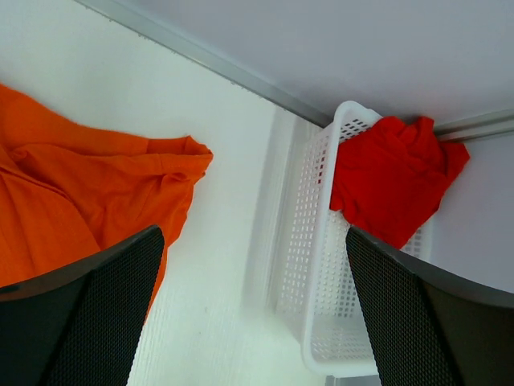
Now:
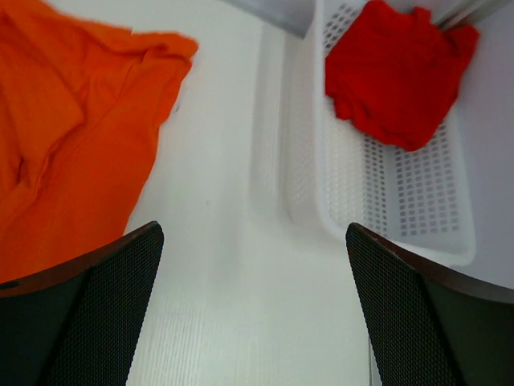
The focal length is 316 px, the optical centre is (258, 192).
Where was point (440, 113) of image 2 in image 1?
[420, 221]
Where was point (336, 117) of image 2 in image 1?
[329, 207]
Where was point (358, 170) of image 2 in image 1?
[339, 257]
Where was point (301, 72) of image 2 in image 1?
[306, 182]
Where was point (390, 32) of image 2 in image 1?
[393, 148]
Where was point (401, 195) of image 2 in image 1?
hidden
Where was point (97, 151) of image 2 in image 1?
hidden
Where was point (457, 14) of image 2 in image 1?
[456, 130]
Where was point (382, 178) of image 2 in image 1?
hidden
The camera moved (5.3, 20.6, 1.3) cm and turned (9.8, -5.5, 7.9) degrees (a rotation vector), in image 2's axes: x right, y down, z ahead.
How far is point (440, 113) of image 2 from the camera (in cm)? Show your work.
In image 1: (420, 221)
Lens distortion: small
Without the rotation = (420, 221) rotated by (-9.8, 5.5, -7.9) degrees = (472, 253)
Parallax in y = 253 - 113 = 140 px
Pixels from centre = 253 - 192 = 61 px
Depth = (focal length * move down - pixels from centre * move ahead) / parallax = (316 * 20.6 - 61 * 1.3) / 140 = (6509.6 - 79.3) / 140 = 6430.3 / 140 = 45.9 cm
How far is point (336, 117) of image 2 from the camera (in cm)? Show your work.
In image 1: (329, 207)
Lens distortion: small
Without the rotation = (329, 207) rotated by (-9.8, 5.5, -7.9) degrees = (369, 251)
Parallax in y = 251 - 117 = 134 px
Pixels from centre = 251 - 192 = 59 px
Depth = (focal length * move down - pixels from centre * move ahead) / parallax = (316 * 20.6 - 59 * 1.3) / 134 = (6509.6 - 76.7) / 134 = 6432.9 / 134 = 48.0 cm
